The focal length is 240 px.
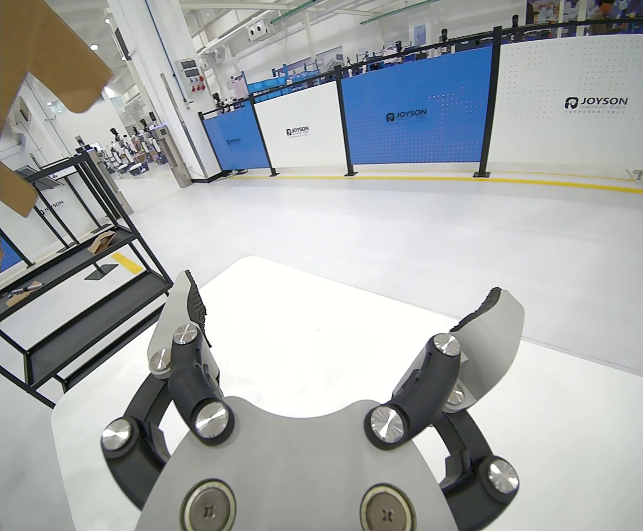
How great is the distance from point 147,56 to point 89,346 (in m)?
3.88

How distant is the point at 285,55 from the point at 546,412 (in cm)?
546.1

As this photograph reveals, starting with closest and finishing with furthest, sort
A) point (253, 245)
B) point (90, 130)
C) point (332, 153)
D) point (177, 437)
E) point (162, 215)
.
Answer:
1. point (177, 437)
2. point (253, 245)
3. point (332, 153)
4. point (162, 215)
5. point (90, 130)

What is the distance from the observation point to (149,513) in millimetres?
48

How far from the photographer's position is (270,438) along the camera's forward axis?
2.37 inches

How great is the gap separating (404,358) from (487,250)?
1417 millimetres

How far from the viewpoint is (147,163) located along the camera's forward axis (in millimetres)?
4681

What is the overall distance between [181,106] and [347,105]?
2.55m

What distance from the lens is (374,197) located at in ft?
7.58

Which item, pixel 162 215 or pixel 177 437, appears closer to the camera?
pixel 177 437

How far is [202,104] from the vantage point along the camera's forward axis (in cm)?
367.3

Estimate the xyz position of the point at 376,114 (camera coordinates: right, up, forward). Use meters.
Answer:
(0.745, 1.583, 2.424)

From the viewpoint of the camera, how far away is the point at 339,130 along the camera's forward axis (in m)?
2.75

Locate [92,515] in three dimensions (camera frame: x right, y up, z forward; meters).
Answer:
(-0.290, -0.341, 0.307)

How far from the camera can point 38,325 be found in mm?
1974

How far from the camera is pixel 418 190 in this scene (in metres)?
2.22

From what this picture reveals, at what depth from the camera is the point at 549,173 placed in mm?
1841

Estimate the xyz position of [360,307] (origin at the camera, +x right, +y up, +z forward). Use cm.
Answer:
(11.2, -8.6, 49.3)

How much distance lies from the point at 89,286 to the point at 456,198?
344.4cm

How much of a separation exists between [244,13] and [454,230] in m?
5.38

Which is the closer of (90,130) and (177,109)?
(177,109)

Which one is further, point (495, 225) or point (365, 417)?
point (495, 225)

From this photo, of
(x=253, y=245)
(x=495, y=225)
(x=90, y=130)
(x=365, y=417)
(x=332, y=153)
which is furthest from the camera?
(x=90, y=130)
